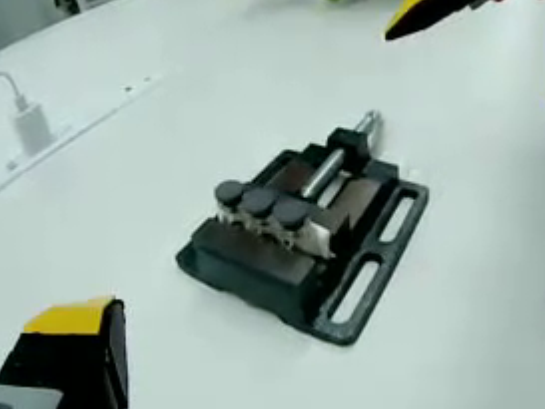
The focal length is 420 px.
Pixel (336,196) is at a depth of 303 mm.
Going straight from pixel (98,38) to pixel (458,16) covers 717 mm.
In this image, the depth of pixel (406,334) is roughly 235 mm.
